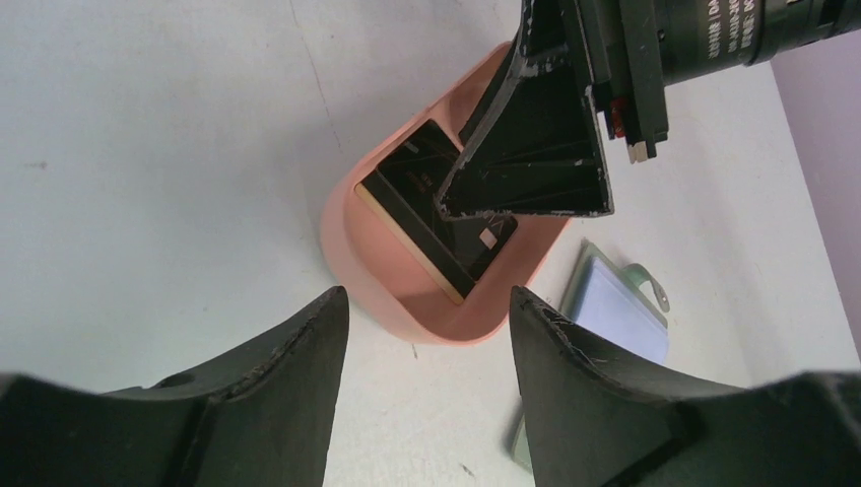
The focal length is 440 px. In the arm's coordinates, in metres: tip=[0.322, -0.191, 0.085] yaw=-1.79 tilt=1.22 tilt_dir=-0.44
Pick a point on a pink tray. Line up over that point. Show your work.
Pink tray: at (359, 264)
Going straight down, the gripper lands at: (382, 309)
Gap right in the picture ≈ -0.011 m
Gap up in the picture ≈ 0.018 m
Picture right, in the arm's axes = (cos(yaw), sin(yaw)) = (cos(-1.79), sin(-1.79)) = (-0.217, -0.976)
Picture up, in the arm's axes = (-sin(yaw), cos(yaw)) = (0.976, -0.217)
Move = gap right * picture right + gap up * picture up = -0.011 * (-0.217, -0.976) + 0.018 * (0.976, -0.217) = (0.020, 0.007) m
Target = tip + move = (0.322, -0.191) + (0.020, 0.007) = (0.342, -0.184) m
Length of the move = sqrt(0.020^2 + 0.007^2) = 0.021 m
Already lined up (within 0.02 m)? 0.021 >= 0.02, so no
